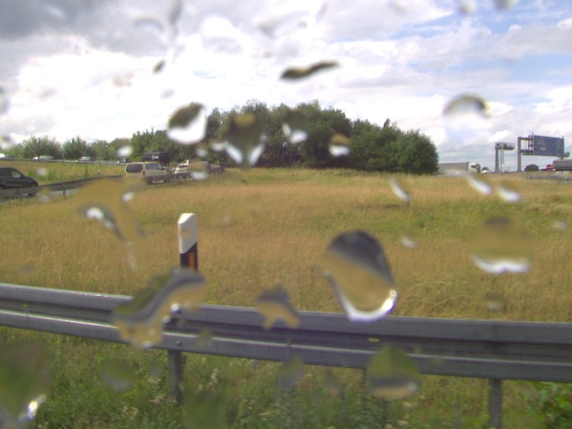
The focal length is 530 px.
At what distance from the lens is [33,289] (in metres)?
8.06

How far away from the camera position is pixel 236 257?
1109 cm

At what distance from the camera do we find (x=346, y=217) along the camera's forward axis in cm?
2506

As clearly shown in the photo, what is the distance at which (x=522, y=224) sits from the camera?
22.8 m

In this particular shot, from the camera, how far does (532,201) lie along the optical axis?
30.3 m

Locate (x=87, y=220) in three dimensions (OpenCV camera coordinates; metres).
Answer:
(-7.68, 0.24, 20.15)

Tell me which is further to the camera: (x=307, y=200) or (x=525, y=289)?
(x=307, y=200)

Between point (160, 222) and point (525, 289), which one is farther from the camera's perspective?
point (160, 222)

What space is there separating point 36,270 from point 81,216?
12.2 m

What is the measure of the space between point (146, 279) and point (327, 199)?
22377 millimetres

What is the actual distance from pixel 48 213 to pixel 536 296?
60.3ft

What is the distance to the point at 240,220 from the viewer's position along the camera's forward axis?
931 inches

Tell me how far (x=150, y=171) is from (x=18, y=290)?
3676cm

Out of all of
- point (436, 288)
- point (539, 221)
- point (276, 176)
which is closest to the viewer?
point (436, 288)

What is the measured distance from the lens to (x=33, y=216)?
2000cm

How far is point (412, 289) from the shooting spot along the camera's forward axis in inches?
353

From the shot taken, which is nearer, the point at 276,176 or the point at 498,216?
the point at 498,216

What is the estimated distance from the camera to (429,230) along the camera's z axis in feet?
71.6

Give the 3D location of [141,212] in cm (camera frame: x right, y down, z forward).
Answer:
(-650, -9, 2343)

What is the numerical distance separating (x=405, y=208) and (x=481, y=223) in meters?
4.36

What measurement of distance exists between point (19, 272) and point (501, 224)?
1954 centimetres

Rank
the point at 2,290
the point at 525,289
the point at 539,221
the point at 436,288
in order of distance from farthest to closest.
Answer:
the point at 539,221 → the point at 525,289 → the point at 436,288 → the point at 2,290

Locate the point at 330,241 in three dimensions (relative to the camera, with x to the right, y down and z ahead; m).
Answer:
(1.60, 0.93, 19.45)
